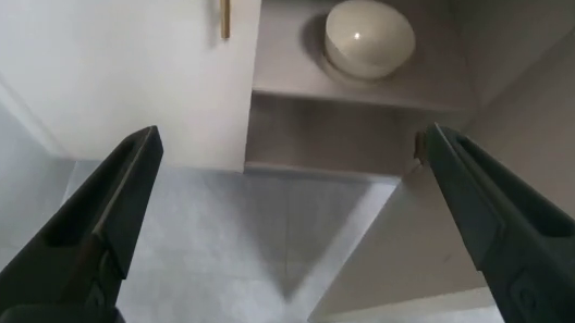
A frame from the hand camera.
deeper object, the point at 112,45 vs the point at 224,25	the point at 112,45
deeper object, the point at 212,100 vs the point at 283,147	the point at 283,147
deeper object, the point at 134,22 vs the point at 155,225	the point at 155,225
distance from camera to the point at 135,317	0.77 meters
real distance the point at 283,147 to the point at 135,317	0.53 meters
